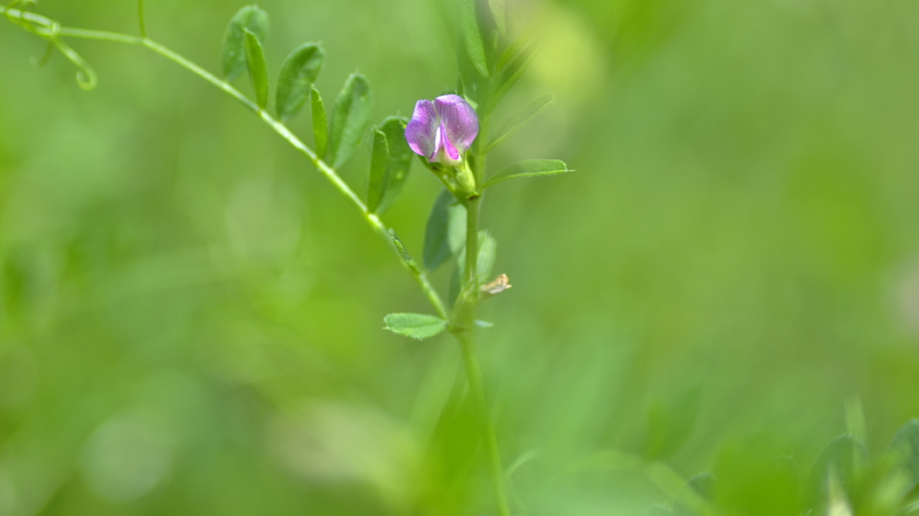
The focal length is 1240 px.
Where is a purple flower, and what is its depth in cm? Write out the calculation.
Position in the image: (442, 129)
Edge pixels: (410, 146), (475, 110)
Size in pixels = sqrt((475 - 410)^2 + (146 - 110)^2) = 74 px
True size ≈ 1.2 cm
Depth = focal length * true size / size in pixels = 1240 * 1.2 / 74 = 20.1 cm
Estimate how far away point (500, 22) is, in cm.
20.3
